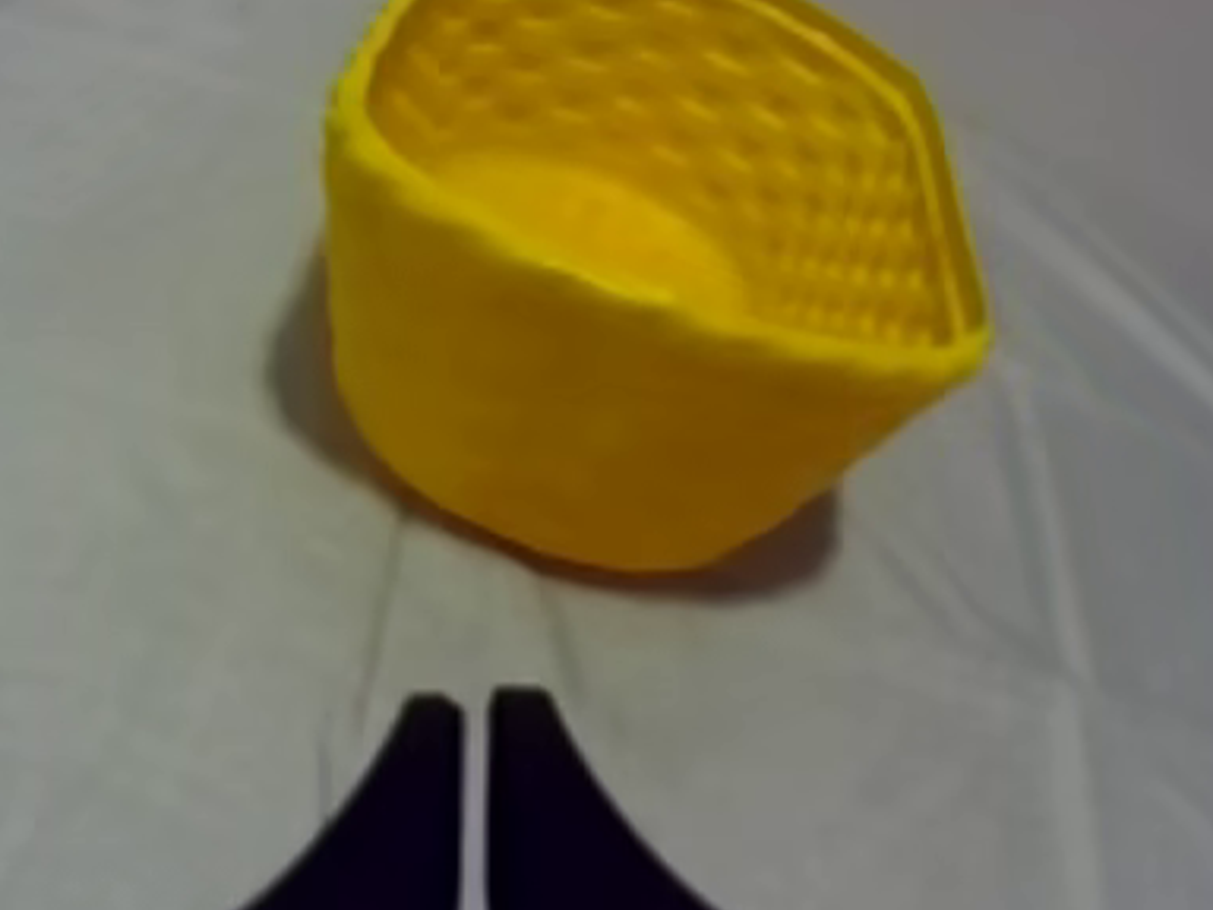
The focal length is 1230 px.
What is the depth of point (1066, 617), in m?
0.40
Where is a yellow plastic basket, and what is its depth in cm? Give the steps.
Pixel: (595, 361)
Edge pixels: (341, 79), (898, 422)
Apparent span = √((898 - 341)² + (422 - 79)²) = 654 px
Real span ≈ 15.9 cm
Depth = focal length · real span / apparent span = 1230 · 15.9 / 654 = 29.9 cm
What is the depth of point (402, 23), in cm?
32.1
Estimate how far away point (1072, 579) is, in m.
0.41
